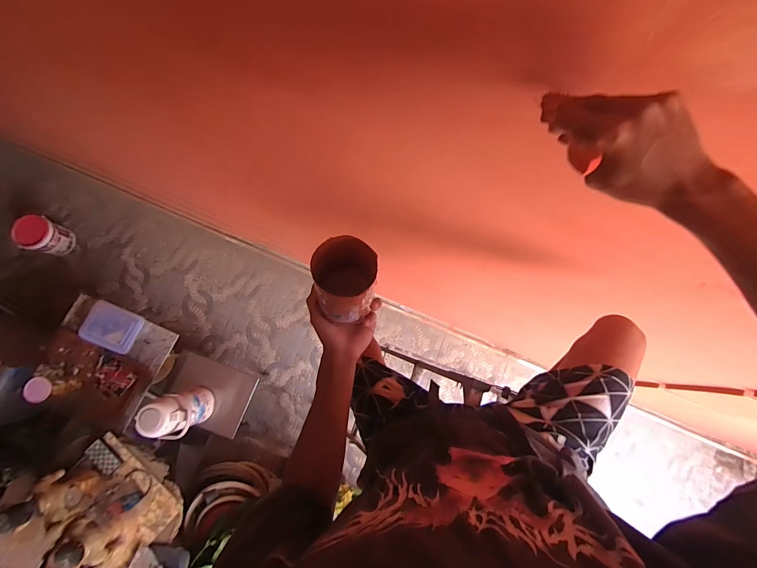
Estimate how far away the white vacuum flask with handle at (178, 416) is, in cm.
137.6
